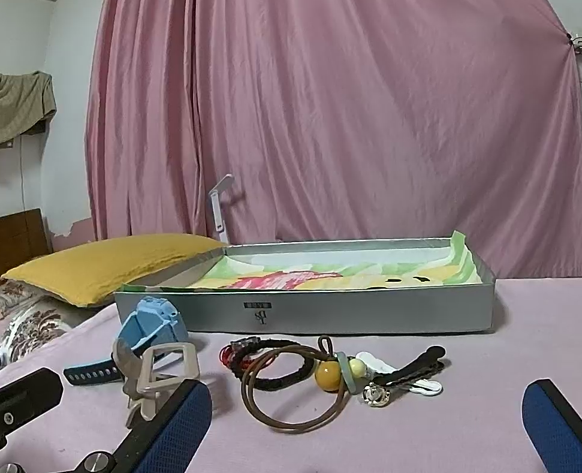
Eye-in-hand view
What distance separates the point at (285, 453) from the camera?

About 15.2 cm

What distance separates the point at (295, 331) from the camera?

About 28.1 cm

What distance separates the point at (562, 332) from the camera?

About 21.4 cm

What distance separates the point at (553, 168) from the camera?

About 109.8 cm

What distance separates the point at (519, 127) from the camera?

About 112.9 cm

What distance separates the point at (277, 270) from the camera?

About 51.4 cm

